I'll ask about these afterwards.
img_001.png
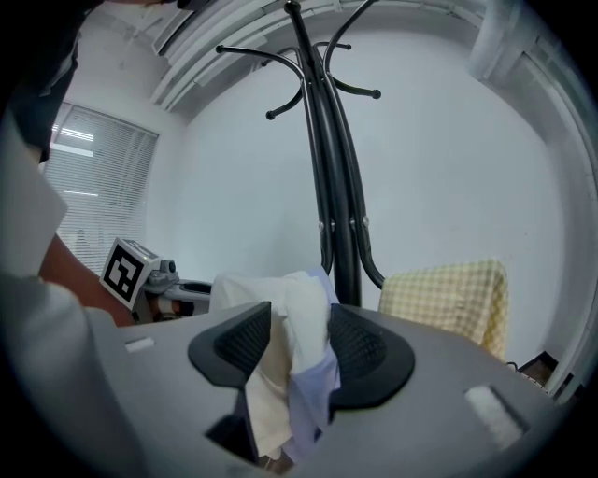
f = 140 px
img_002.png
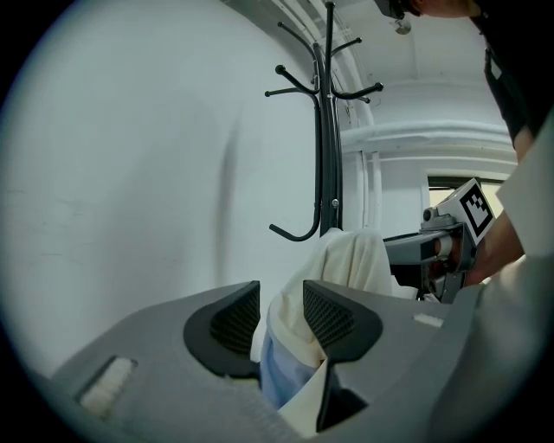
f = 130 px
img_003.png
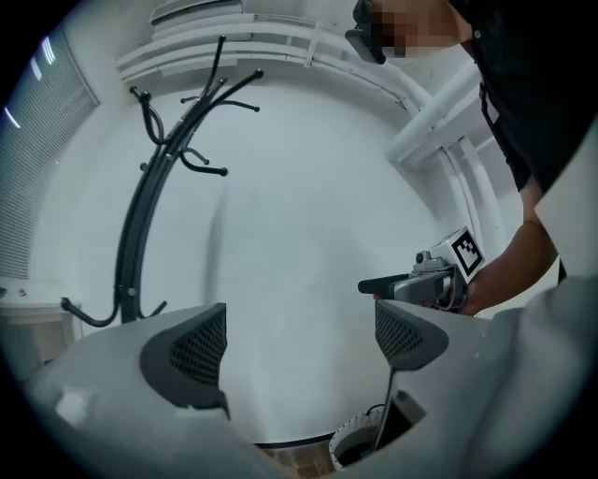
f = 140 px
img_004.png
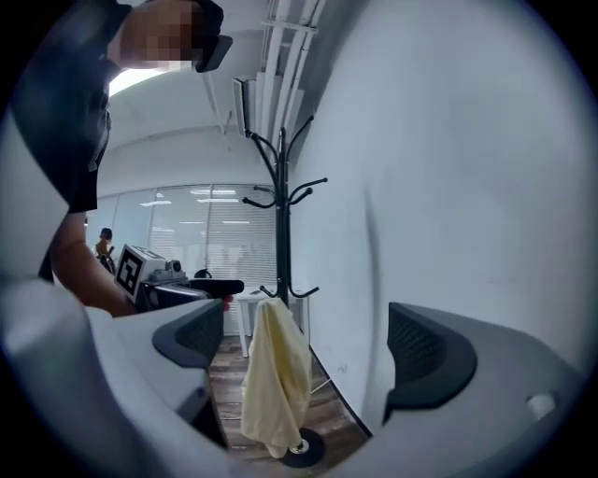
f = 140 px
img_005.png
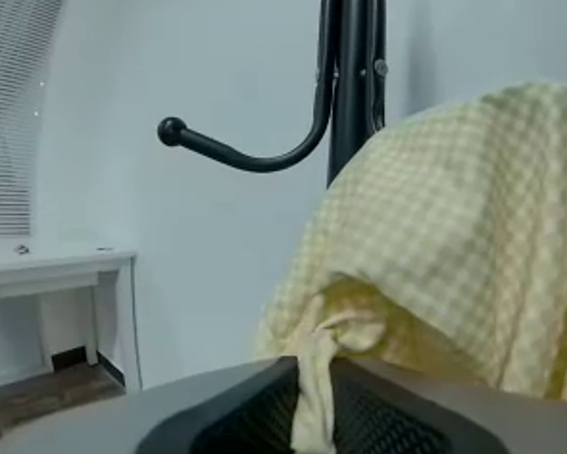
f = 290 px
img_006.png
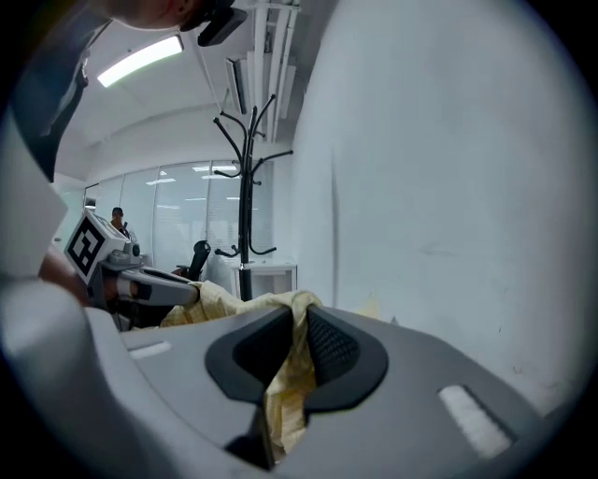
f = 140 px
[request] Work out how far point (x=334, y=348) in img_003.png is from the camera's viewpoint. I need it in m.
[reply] 0.571
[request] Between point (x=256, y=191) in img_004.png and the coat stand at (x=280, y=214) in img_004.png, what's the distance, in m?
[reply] 1.911
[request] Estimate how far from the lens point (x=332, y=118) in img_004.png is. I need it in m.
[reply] 0.910
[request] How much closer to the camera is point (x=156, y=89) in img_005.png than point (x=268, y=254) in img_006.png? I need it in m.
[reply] 1.123
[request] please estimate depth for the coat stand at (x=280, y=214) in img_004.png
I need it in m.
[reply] 0.495
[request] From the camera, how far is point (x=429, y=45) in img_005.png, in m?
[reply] 0.508
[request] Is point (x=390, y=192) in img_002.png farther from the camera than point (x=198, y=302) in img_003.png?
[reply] yes
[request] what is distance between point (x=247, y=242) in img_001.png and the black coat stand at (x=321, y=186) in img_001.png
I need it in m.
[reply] 0.670
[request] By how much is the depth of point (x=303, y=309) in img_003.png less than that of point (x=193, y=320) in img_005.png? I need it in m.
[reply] 0.382
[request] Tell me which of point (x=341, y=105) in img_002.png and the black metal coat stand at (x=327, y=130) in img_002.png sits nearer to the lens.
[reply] black metal coat stand at (x=327, y=130) in img_002.png
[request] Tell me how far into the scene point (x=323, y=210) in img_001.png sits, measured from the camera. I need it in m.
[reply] 0.153
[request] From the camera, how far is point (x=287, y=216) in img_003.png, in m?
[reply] 0.662
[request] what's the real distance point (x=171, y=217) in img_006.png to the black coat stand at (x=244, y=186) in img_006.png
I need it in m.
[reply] 2.390
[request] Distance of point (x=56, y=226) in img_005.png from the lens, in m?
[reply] 1.318
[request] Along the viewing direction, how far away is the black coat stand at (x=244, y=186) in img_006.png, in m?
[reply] 0.541
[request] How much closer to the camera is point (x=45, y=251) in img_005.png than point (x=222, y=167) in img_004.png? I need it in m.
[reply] 1.102
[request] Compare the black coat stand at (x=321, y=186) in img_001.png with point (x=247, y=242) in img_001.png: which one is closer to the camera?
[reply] black coat stand at (x=321, y=186) in img_001.png
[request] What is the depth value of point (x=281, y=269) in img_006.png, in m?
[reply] 1.680
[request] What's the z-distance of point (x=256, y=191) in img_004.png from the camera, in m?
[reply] 2.181
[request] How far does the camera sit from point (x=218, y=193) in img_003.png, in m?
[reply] 0.613
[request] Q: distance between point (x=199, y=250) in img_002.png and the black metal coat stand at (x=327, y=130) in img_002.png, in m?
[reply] 0.527
